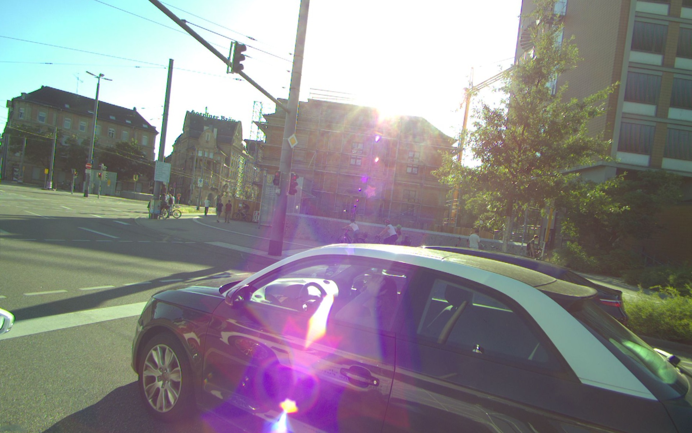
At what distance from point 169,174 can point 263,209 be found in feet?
24.9

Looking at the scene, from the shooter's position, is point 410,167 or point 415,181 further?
point 410,167

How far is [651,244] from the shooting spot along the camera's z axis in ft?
84.3

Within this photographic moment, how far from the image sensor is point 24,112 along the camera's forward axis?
6921 cm

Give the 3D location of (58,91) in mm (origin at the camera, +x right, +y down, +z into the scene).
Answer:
(-61274, -27361, 75295)

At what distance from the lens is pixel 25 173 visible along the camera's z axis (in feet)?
229

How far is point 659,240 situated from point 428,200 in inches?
747

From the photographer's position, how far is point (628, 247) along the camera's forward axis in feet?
90.1

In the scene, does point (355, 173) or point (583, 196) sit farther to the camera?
point (355, 173)

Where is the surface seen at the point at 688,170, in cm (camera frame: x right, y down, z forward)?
(2531, -397, 2639)

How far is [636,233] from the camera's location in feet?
75.2

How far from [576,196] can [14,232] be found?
51.9 ft

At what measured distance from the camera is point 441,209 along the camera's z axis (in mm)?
38088

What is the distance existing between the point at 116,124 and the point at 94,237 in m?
82.7

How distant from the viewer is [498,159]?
9067mm

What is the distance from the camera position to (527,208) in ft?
34.1

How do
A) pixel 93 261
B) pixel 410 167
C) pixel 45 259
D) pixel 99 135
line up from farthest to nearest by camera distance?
pixel 99 135 → pixel 410 167 → pixel 93 261 → pixel 45 259

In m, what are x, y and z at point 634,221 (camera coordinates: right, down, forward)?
(17.44, -0.30, 21.65)

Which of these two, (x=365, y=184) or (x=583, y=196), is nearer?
(x=583, y=196)

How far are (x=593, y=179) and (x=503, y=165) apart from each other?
23717 millimetres

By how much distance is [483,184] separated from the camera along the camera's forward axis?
987cm

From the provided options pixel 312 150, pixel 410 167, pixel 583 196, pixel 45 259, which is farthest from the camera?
pixel 410 167

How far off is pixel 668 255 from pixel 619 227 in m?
5.69
